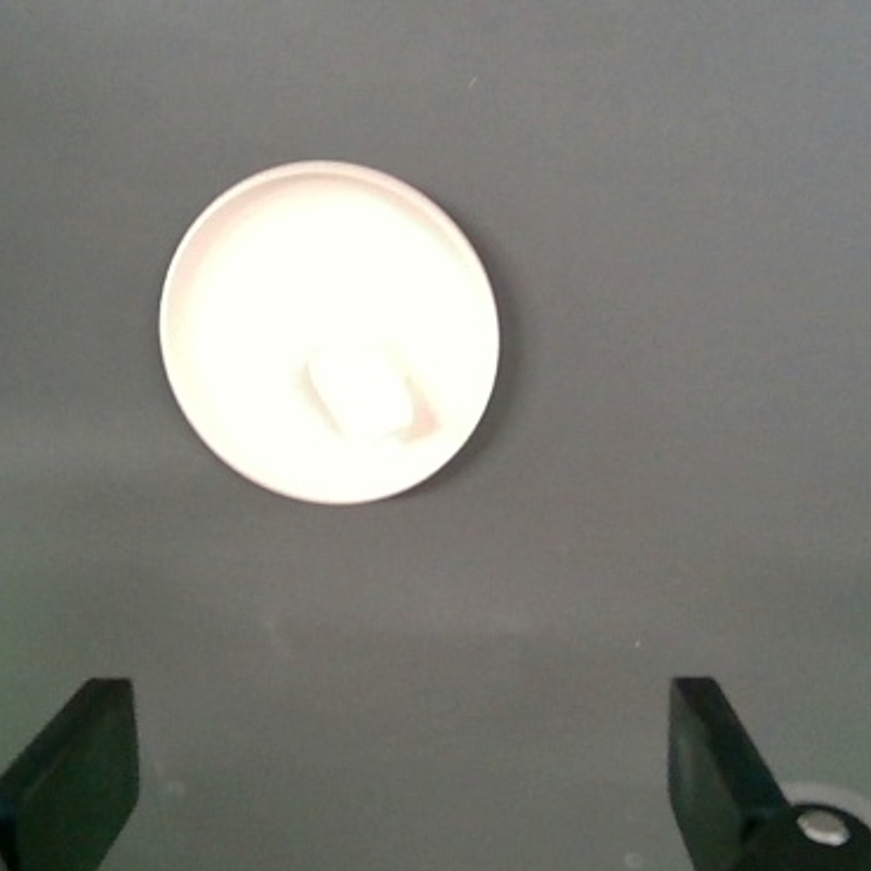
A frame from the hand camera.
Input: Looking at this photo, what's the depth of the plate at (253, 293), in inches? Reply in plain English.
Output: The plate at (253, 293) appears at a camera distance of 21.2 in.
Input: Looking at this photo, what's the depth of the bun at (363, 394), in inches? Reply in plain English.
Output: The bun at (363, 394) appears at a camera distance of 20.4 in.
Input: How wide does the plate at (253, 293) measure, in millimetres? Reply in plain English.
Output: The width across the plate at (253, 293) works out to 198 mm.
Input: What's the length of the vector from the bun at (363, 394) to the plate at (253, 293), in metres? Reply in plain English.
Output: The distance from the bun at (363, 394) to the plate at (253, 293) is 0.092 m.
